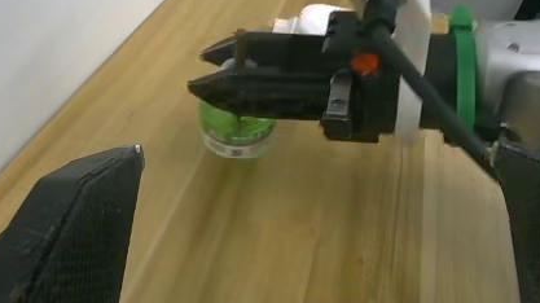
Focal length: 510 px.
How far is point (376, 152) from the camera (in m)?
0.31
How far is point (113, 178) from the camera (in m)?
0.09
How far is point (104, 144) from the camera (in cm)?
28.8
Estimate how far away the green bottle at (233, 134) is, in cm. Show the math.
Real span ≈ 4.0 cm
Edge pixels: (200, 126), (268, 143)
Span in the image = √((268 - 200)² + (143 - 126)²) = 70 px
Distance = focal length · real span / span in the image = 510 · 4.0 / 70 = 29.1 cm
